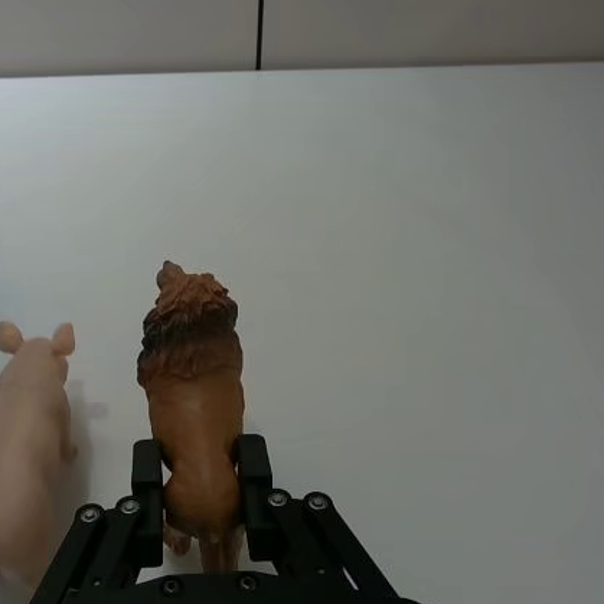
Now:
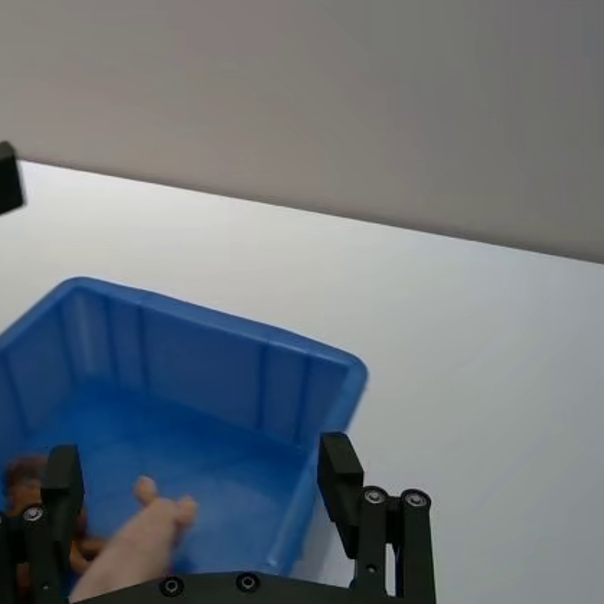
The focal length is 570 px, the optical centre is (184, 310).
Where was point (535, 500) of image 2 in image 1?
[152, 255]
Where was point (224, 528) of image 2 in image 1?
out of view
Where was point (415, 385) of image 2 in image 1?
[54, 196]
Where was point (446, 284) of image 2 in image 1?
[91, 113]
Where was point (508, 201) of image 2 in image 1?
[138, 28]
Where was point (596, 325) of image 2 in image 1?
[218, 116]
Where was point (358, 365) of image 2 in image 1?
out of view
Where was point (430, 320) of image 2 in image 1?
[73, 143]
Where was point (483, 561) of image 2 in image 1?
[101, 311]
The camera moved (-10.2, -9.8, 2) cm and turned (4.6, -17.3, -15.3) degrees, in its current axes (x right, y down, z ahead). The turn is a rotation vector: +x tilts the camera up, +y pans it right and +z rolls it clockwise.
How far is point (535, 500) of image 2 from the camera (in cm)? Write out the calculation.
In image 1: (152, 255)
Lens distortion: small
Corrected for the turn = (152, 255) rotated by (-4.6, 17.3, 15.3) degrees = (335, 317)
Parallax in x = 335 - 535 = -200 px
Pixels from centre = 335 - 184 = 151 px
Depth = (focal length * move right - pixels from centre * move ahead) / parallax = (570 * (-10.2) - 151 * 2) / (-200) = (-5814 - 302) / (-200) = -6116 / (-200) = 30.6 cm
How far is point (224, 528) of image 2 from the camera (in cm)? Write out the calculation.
In image 1: out of view, so can't triangulate
Depth ≈ 28.9 cm
